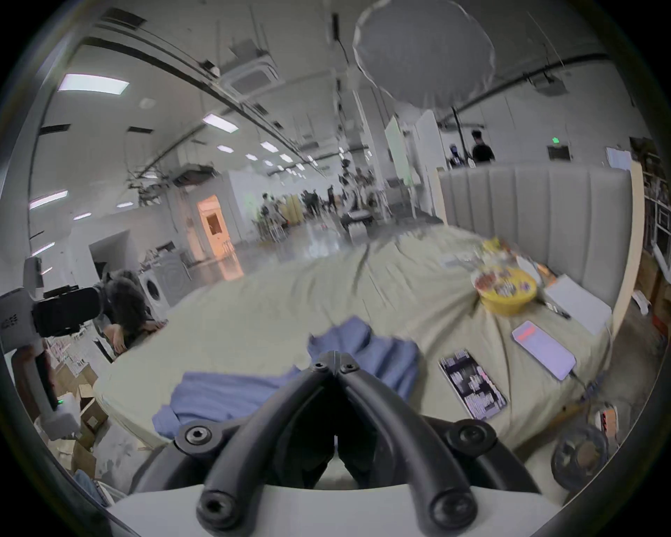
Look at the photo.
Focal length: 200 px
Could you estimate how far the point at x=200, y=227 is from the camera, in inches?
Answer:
258.6 in.
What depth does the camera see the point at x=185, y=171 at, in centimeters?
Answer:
489.4 cm.
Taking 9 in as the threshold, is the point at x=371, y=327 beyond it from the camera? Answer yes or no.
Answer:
Yes.
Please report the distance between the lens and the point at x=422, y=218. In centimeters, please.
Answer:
364.8 cm.
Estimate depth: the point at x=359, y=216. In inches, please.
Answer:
156.5 in.
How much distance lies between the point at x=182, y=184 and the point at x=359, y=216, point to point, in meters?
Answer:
6.613 m.
